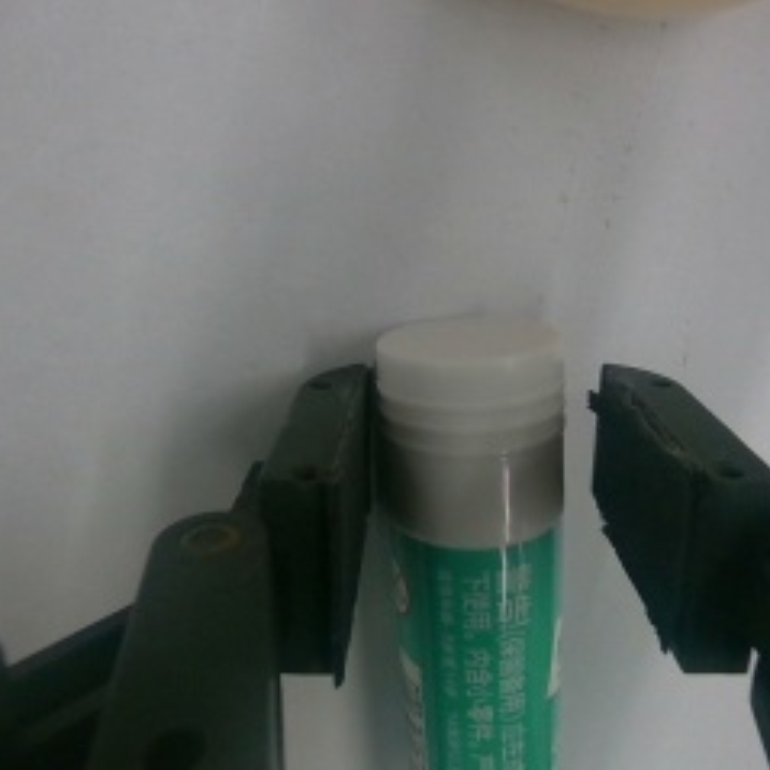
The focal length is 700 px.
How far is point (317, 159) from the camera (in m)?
0.095
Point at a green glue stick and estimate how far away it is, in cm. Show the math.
Pixel: (465, 372)
Opposite edges: (394, 544), (558, 544)
Size in the image = 558 − 394 = 164 px
True size ≈ 1.9 cm
Depth = focal length × true size / size in the image = 700 × 1.9 / 164 = 8.1 cm
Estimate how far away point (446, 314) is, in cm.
10.7
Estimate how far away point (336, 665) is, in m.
0.070
